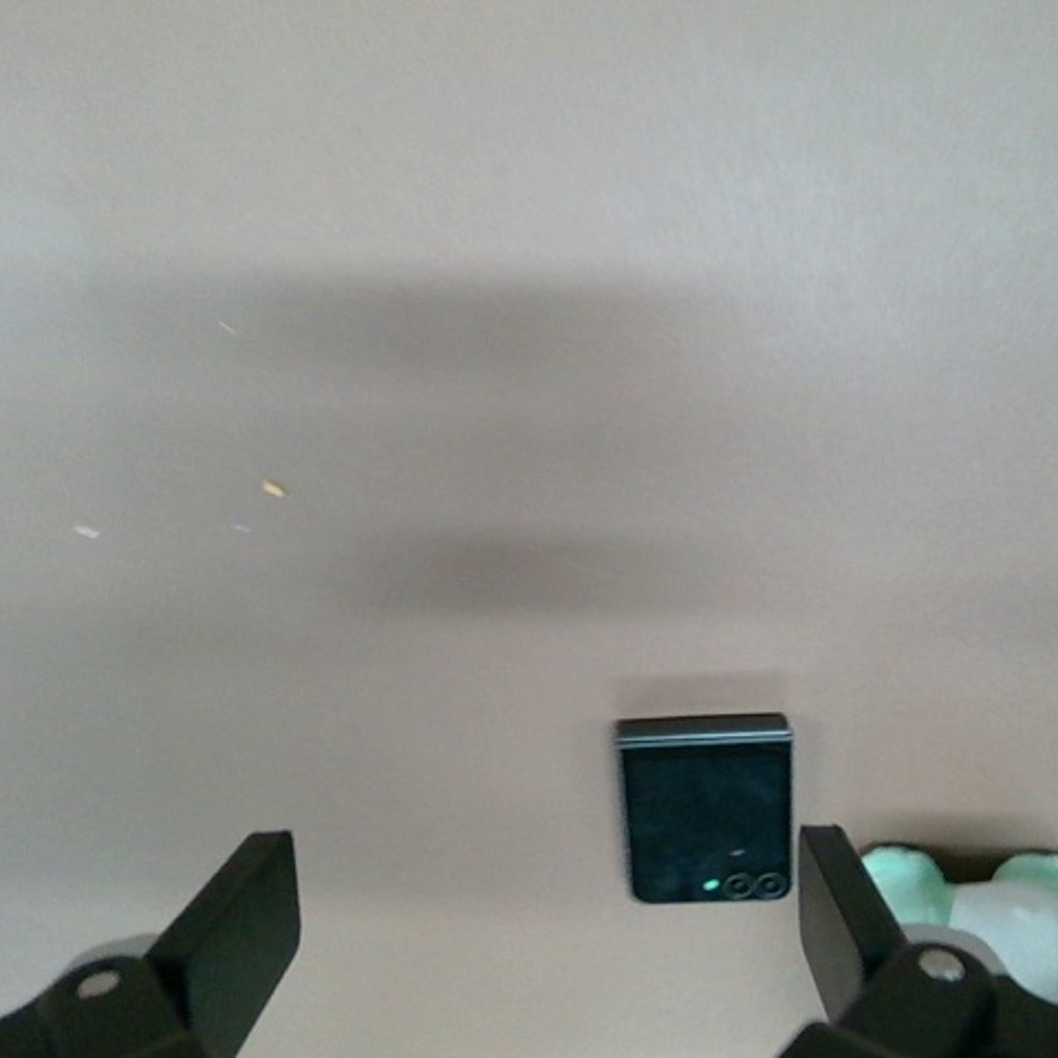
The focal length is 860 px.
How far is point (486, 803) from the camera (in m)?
0.374
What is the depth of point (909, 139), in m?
0.290
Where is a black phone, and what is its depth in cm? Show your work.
Pixel: (704, 781)
Edge pixels: (624, 811), (790, 806)
Size in pixels = sqrt((790 - 624)^2 + (811 - 806)^2) = 166 px
Real size ≈ 6.9 cm
Depth = focal length * real size / size in pixels = 860 * 6.9 / 166 = 35.7 cm
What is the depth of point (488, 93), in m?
0.292
